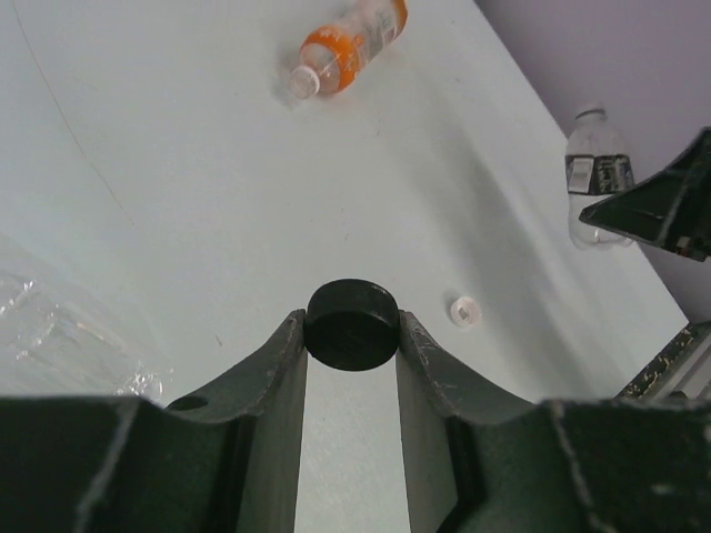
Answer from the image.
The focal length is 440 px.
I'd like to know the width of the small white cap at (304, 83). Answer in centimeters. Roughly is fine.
roughly 3cm
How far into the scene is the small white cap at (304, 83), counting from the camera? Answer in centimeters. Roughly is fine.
roughly 44cm
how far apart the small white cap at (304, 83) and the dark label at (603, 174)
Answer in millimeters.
roughly 312mm
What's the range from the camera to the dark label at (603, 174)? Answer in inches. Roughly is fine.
roughly 17in
